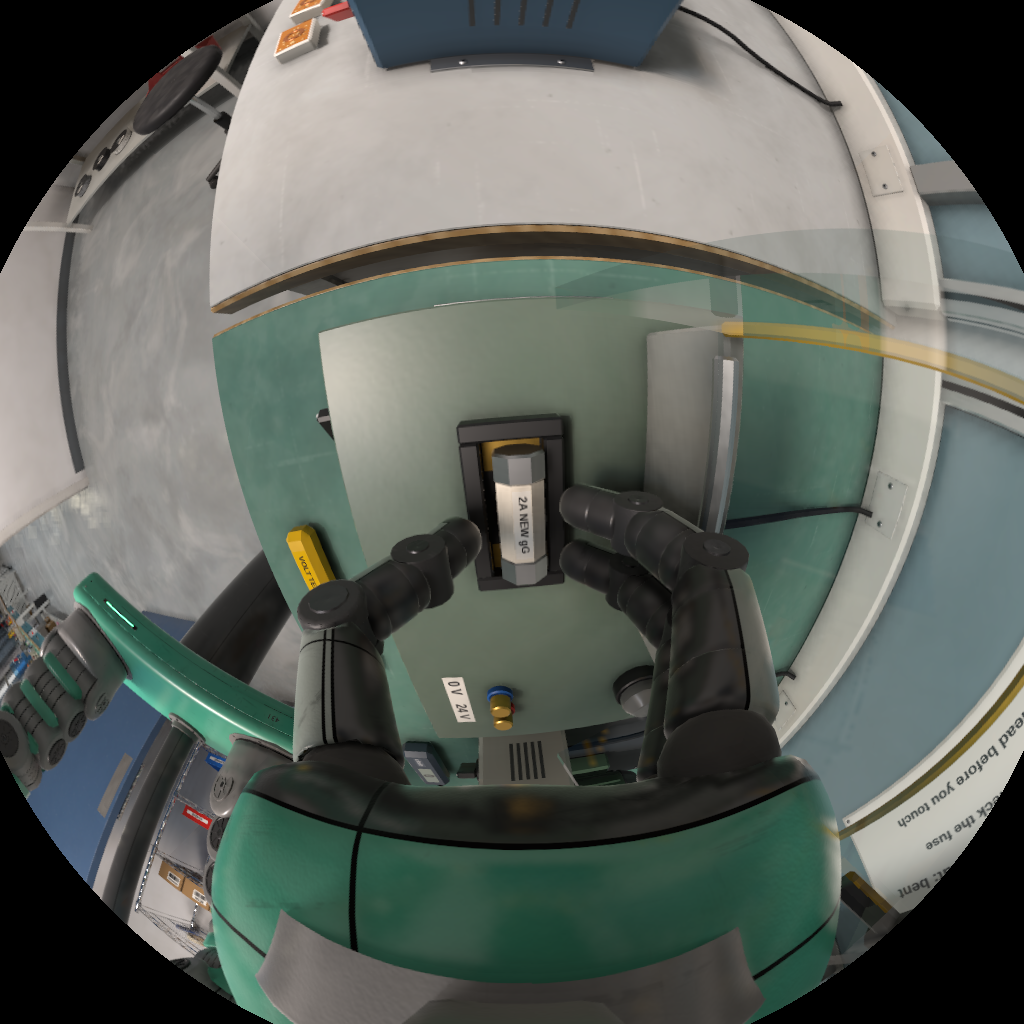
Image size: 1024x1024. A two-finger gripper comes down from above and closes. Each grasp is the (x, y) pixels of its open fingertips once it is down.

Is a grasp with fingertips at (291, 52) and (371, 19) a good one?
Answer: No

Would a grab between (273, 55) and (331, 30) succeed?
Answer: Yes

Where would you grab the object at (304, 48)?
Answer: [[267, 58], [338, 27]]

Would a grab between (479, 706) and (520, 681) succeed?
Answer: Yes

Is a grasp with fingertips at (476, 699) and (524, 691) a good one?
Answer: Yes

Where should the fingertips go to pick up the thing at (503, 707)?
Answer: [[472, 691], [527, 698]]

